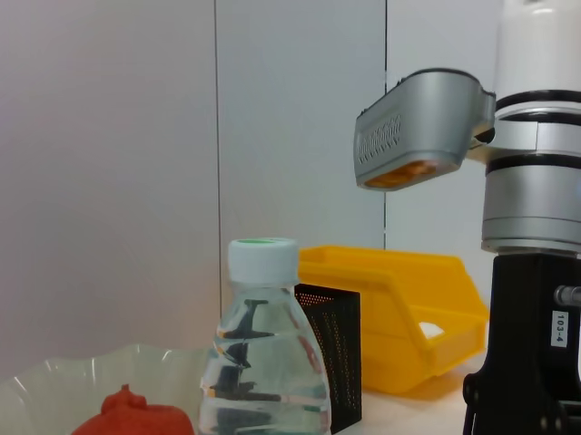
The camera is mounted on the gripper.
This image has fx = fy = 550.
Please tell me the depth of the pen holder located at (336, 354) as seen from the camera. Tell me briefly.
Its depth is about 17.7 inches.
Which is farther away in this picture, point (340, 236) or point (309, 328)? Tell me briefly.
Point (340, 236), by depth.
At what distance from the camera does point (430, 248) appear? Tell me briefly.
It's roughly 36.5 inches from the lens.
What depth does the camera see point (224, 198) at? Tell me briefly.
Looks like 26.1 inches.
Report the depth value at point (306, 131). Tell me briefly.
The camera is 30.9 inches from point (306, 131).
